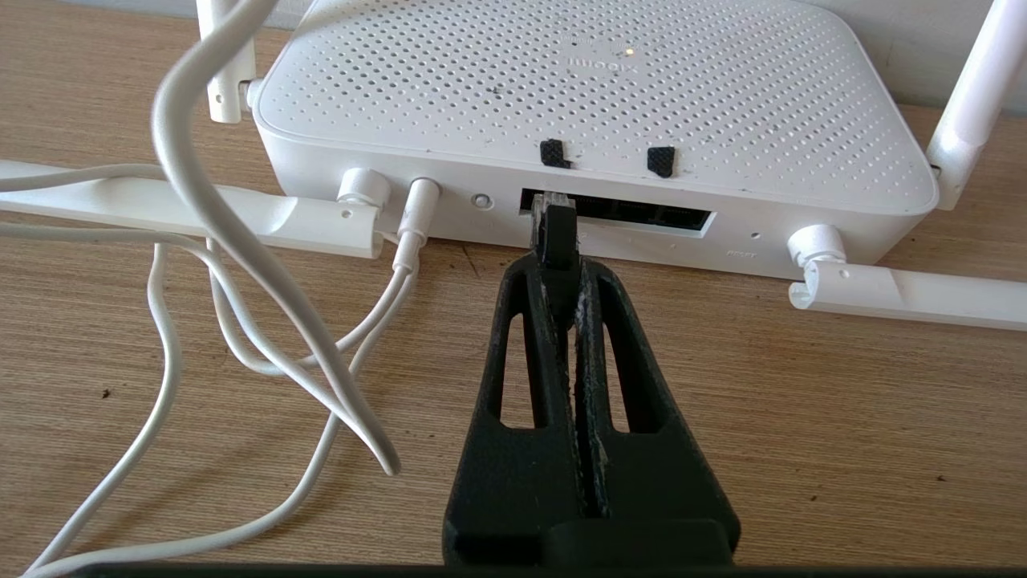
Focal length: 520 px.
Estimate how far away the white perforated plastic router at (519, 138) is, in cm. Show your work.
Physical size ≈ 20.6 cm
Edges: (263, 138), (912, 138)
Apparent size = 912 − 263 = 649 px
Depth = focal length × physical size / apparent size = 520 × 20.6 / 649 = 16.5 cm
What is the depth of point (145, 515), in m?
0.12
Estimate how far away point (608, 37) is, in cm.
18.6
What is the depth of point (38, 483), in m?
0.12
